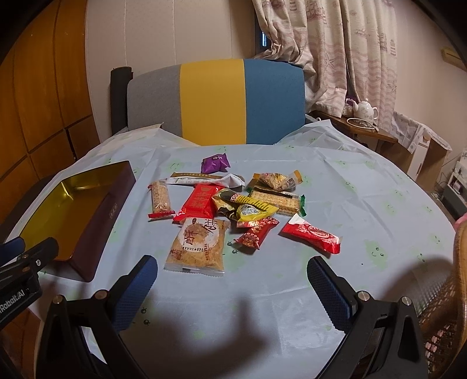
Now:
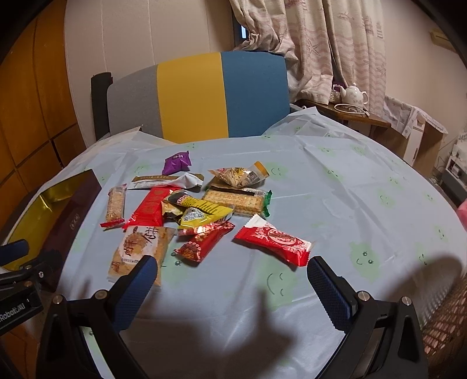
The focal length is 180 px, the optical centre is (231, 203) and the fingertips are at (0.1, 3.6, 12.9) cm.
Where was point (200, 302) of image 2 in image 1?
[257, 284]
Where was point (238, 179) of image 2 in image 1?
[277, 183]
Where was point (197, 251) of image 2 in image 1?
[256, 240]
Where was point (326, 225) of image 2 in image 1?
[346, 226]
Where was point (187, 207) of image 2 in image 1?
[241, 204]
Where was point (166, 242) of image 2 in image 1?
[223, 233]
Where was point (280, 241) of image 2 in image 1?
[318, 235]
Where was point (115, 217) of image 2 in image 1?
[164, 209]
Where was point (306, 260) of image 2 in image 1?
[337, 249]
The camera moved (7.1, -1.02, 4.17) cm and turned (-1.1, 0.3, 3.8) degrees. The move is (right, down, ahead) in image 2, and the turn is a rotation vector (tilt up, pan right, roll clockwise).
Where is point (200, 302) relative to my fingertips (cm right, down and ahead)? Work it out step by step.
Same point in image 1: (257, 284)
Lens distortion: too large to triangulate
Depth ≈ 16.0 cm
Right of the camera ≈ -3.2 cm
Down from the camera ≈ 10.1 cm
From the fingertips = (right, down, depth) - fingertips = (-3.2, 10.1, 16.0) - (0.1, 3.6, 12.9) = (-3.3, 6.5, 3.1) cm
Between the fingers? no
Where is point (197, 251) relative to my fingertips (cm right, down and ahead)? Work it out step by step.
Same point in image 1: (256, 240)
Lens distortion: small
Corrected for the turn = (256, 240) rotated by (1.1, -0.3, -3.8) degrees = (257, 235)
Disparity in x = 257 - 197 = 60 px
Pixels from centre = 257 - 231 = 26 px
Depth = (focal length · move right - pixels from centre · move ahead) / disparity = (180 · 7.1 - 26 · 4.17) / 60 = (1278 - 108.42) / 60 = 1169.58 / 60 = 19.5 cm
Right of the camera ≈ -3.9 cm
Down from the camera ≈ 5.4 cm
From the fingertips = (right, down, depth) - fingertips = (-3.9, 5.4, 19.5) - (0.1, 3.6, 12.9) = (-4.0, 1.8, 6.6) cm
Between the fingers? no
